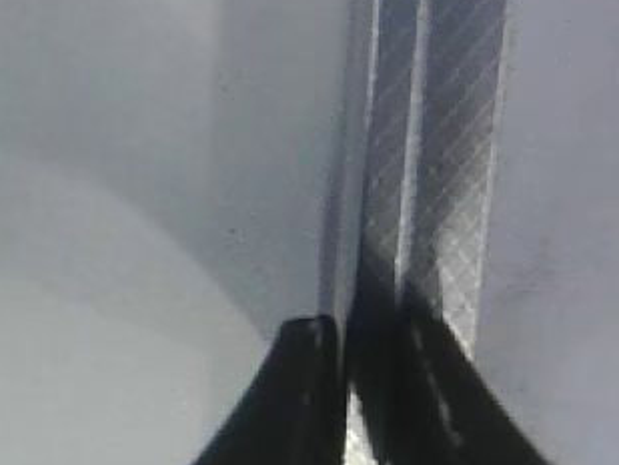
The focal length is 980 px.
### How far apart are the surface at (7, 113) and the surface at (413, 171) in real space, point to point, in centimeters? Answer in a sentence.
A straight line from the surface at (7, 113) to the surface at (413, 171) would be 4.6cm long.

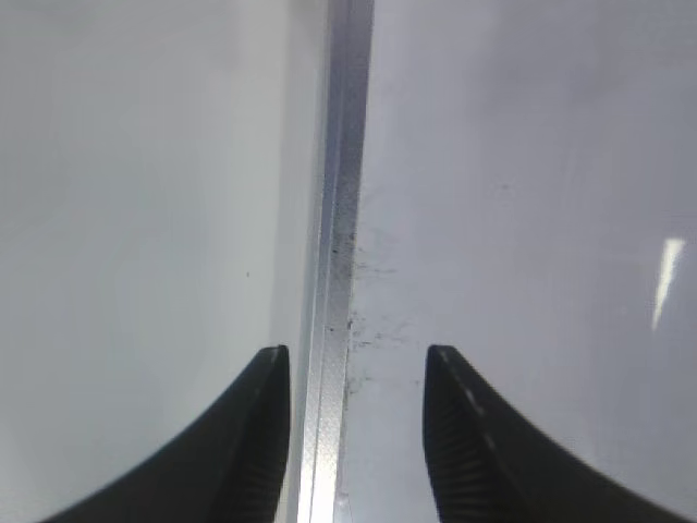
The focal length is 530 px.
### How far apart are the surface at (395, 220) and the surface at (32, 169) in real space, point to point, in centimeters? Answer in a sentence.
A straight line from the surface at (395, 220) to the surface at (32, 169) would be 13.5cm long.

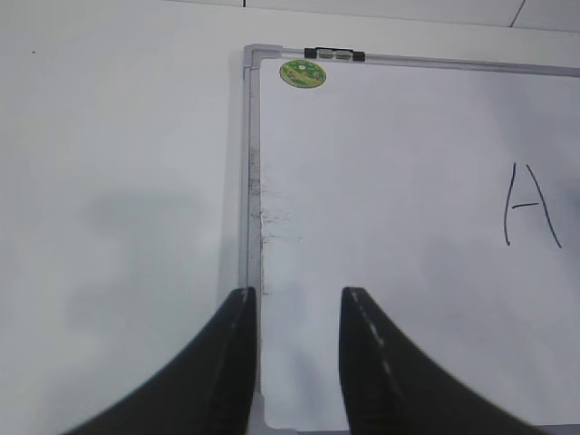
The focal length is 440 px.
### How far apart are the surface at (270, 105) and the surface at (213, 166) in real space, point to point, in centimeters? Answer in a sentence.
A straight line from the surface at (270, 105) to the surface at (213, 166) would be 9.8cm long.

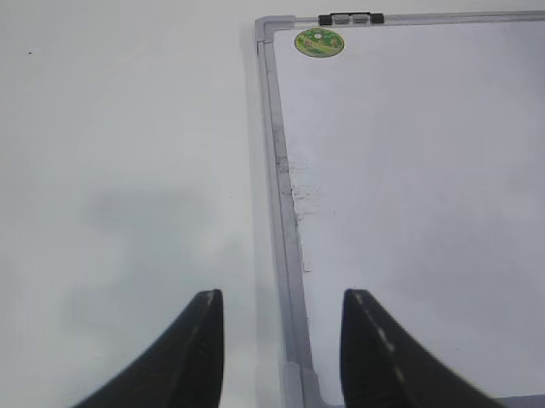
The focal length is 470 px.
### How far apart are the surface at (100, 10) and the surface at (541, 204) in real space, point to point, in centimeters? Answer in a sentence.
A straight line from the surface at (100, 10) to the surface at (541, 204) would be 46.8cm long.

